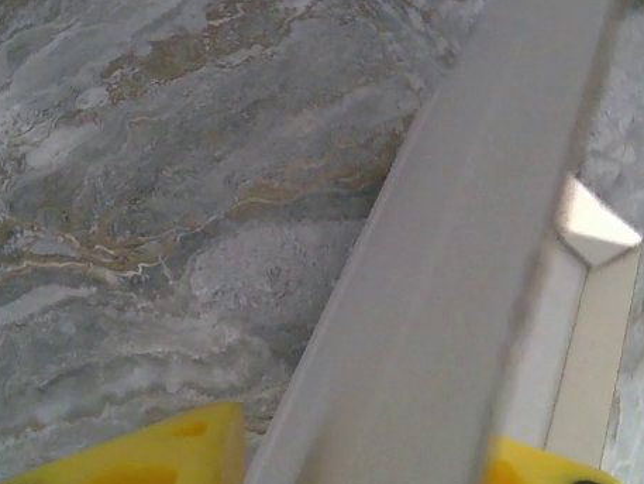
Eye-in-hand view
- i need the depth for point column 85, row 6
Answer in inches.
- 11.7 in
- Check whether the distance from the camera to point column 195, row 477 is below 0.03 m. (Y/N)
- N
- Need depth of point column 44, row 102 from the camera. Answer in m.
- 0.278 m
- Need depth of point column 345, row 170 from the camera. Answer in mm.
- 299 mm
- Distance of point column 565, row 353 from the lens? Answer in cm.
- 28.8 cm
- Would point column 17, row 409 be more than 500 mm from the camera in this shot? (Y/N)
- N
